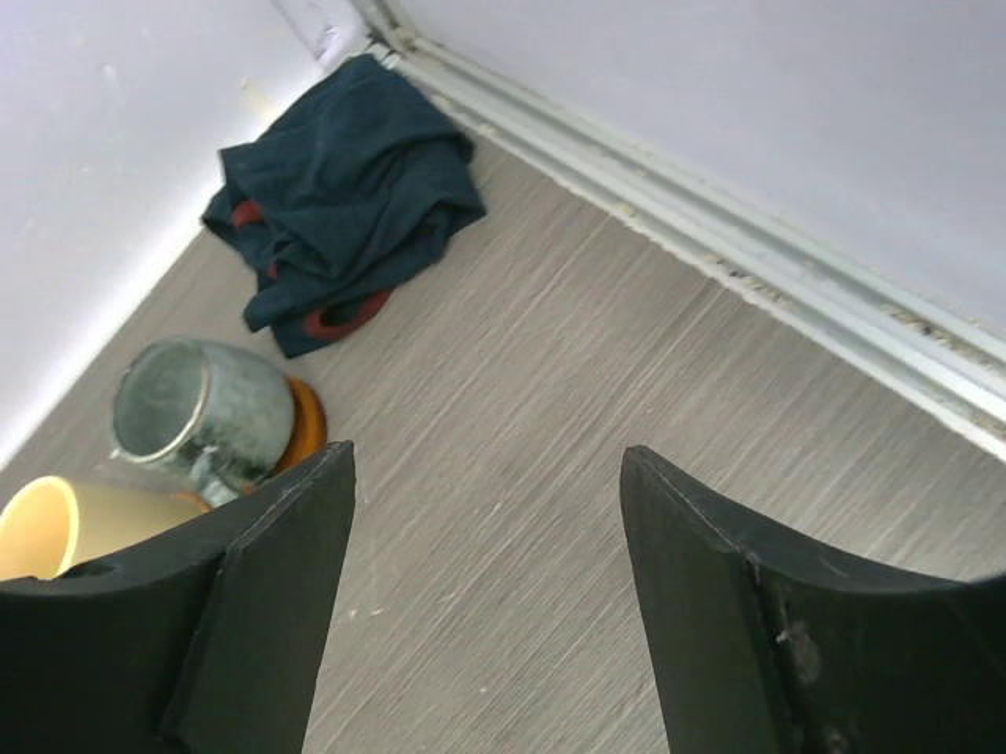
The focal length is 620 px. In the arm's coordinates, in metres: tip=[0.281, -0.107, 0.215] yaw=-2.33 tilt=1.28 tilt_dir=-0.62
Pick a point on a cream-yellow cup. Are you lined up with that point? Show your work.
Cream-yellow cup: at (106, 519)
Going straight down, the gripper lands at: (652, 549)
Error right in the picture ≈ -0.309 m
Error up in the picture ≈ 0.024 m
Picture right, in the arm's axes = (cos(yaw), sin(yaw)) = (cos(-2.33), sin(-2.33)) = (-0.688, -0.725)
Picture up, in the arm's axes = (-sin(yaw), cos(yaw)) = (0.725, -0.688)
Move = error right × picture right + error up × picture up = -0.309 × (-0.688, -0.725) + 0.024 × (0.725, -0.688) = (0.230, 0.208) m
Goal = tip + move = (0.281, -0.107) + (0.230, 0.208) = (0.511, 0.101) m
Distance to move = √(0.230² + 0.208²) = 0.310 m
Lined up (within 0.02 m)? 0.310 ≥ 0.02, so no
